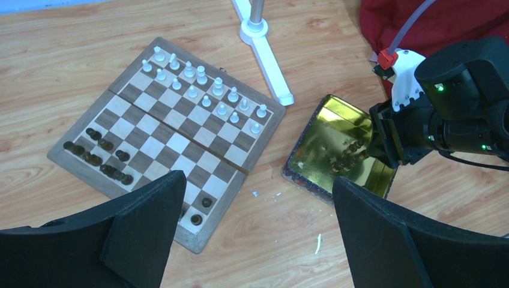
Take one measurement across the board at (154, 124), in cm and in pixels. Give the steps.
True size: about 28.8 cm
Edge pixels: (103, 92), (243, 182)
Size in the image = sqrt((243 - 103)^2 + (182 - 92)^2) = 166 px
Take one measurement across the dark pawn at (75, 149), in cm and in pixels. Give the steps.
True size: about 3.1 cm
Edge pixels: (64, 143), (83, 153)
Size in the image = sqrt((83 - 64)^2 + (153 - 143)^2) = 21 px
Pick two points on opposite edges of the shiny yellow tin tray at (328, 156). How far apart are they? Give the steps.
True size: about 17.7 cm
Edge pixels: (303, 132), (391, 183)
Size in the image = sqrt((391 - 303)^2 + (183 - 132)^2) = 102 px
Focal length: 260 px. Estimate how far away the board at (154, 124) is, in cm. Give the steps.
Depth = focal length * true size / size in the image = 260 * 28.8 / 166 = 45.1 cm
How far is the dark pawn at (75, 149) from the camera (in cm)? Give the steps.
Depth = focal length * true size / size in the image = 260 * 3.1 / 21 = 38.4 cm
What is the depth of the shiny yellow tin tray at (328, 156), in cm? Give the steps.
Depth = focal length * true size / size in the image = 260 * 17.7 / 102 = 45.1 cm
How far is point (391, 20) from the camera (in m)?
0.569
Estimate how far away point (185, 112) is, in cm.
45.5
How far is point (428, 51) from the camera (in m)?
0.503
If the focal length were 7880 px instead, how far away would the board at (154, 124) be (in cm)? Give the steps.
Depth = focal length * true size / size in the image = 7880 * 28.8 / 166 = 1367.1 cm
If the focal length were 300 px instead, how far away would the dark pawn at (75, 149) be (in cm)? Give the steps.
Depth = focal length * true size / size in the image = 300 * 3.1 / 21 = 44.3 cm
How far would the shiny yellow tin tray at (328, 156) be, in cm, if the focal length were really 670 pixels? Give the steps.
Depth = focal length * true size / size in the image = 670 * 17.7 / 102 = 116.3 cm
